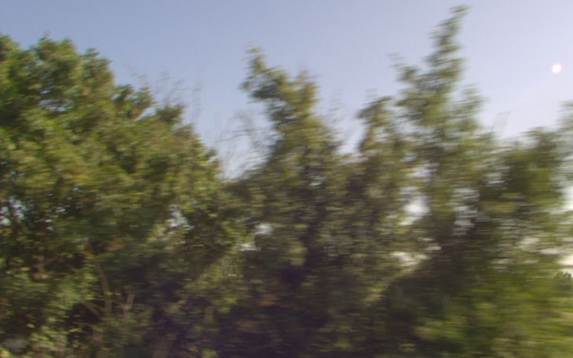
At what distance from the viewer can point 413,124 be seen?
7041 mm

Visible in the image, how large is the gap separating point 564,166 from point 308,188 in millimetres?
3397

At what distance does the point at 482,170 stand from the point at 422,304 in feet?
5.41

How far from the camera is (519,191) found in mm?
5920

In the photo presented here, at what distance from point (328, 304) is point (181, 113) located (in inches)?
130

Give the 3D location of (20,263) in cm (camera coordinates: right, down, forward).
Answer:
(-523, 162, 1175)

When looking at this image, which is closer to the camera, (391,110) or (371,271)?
(391,110)

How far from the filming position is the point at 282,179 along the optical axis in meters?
8.39

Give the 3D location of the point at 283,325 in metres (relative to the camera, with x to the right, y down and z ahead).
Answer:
(-0.04, 1.87, 7.70)

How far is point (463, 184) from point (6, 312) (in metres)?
7.33

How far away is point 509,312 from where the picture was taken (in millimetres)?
6534

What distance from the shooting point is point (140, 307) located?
10567 millimetres

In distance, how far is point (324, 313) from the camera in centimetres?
727

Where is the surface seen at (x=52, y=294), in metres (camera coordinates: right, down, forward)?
(-3.67, 1.74, 9.30)

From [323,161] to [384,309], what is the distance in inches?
92.4

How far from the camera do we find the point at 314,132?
279 inches

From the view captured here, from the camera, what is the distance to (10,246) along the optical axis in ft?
38.5

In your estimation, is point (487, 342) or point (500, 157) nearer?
point (487, 342)

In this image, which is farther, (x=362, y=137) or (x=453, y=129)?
(x=362, y=137)

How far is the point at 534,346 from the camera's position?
597cm

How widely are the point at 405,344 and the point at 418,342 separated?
72 cm

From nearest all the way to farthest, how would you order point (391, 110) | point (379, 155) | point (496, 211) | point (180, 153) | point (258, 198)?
point (496, 211) < point (391, 110) < point (258, 198) < point (379, 155) < point (180, 153)

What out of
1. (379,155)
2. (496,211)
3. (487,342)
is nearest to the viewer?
(496,211)
